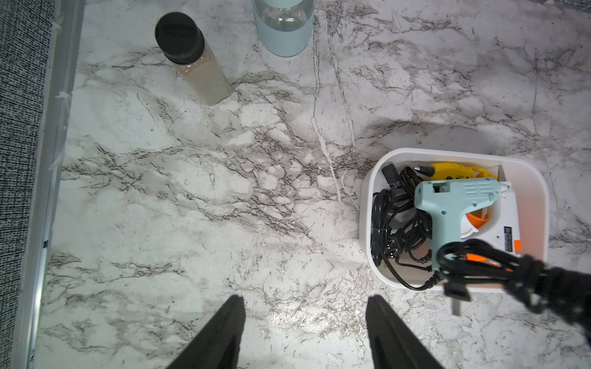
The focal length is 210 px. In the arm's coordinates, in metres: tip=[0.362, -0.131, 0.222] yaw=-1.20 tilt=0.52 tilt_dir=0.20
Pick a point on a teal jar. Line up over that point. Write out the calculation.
Teal jar: at (284, 18)
Where the gripper would land: (287, 230)
Gap right in the image ≈ -0.007 m
Gap up in the image ≈ 0.247 m
Image right, in the arm's axes = (cos(yaw), sin(yaw)) = (cos(-1.20), sin(-1.20)) = (0.362, -0.932)
Image up, in the arm's axes = (-sin(yaw), cos(yaw)) = (0.932, 0.362)
Move = gap right × image right + gap up × image up = -0.007 × (0.362, -0.932) + 0.247 × (0.932, 0.362) = (0.228, 0.096) m
Target = tip + move = (0.362, -0.131) + (0.228, 0.096) = (0.590, -0.035) m
Distance to move = √(0.228² + 0.096²) = 0.247 m
Lined up already (within 0.02 m)? 0.247 ≥ 0.02, so no
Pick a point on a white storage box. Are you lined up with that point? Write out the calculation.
White storage box: at (530, 187)
Where the gripper would land: (287, 230)
Gap right in the image ≈ 0.323 m
Gap up in the image ≈ 0.059 m
Image right, in the arm's axes = (cos(yaw), sin(yaw)) = (cos(-1.20), sin(-1.20)) = (0.362, -0.932)
Image up, in the arm's axes = (-sin(yaw), cos(yaw)) = (0.932, 0.362)
Move = gap right × image right + gap up × image up = 0.323 × (0.362, -0.932) + 0.059 × (0.932, 0.362) = (0.172, -0.280) m
Target = tip + move = (0.362, -0.131) + (0.172, -0.280) = (0.534, -0.411) m
Distance to move = √(0.172² + (-0.280)²) = 0.329 m
Lined up (within 0.02 m)? 0.329 ≥ 0.02, so no
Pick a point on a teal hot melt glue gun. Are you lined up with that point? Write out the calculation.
Teal hot melt glue gun: at (448, 199)
Where the gripper would land: (287, 230)
Gap right in the image ≈ 0.190 m
Gap up in the image ≈ 0.044 m
Image right, in the arm's axes = (cos(yaw), sin(yaw)) = (cos(-1.20), sin(-1.20)) = (0.362, -0.932)
Image up, in the arm's axes = (-sin(yaw), cos(yaw)) = (0.932, 0.362)
Move = gap right × image right + gap up × image up = 0.190 × (0.362, -0.932) + 0.044 × (0.932, 0.362) = (0.110, -0.161) m
Target = tip + move = (0.362, -0.131) + (0.110, -0.161) = (0.472, -0.292) m
Distance to move = √(0.110² + (-0.161)²) = 0.195 m
Lined up (within 0.02 m)? 0.195 ≥ 0.02, so no
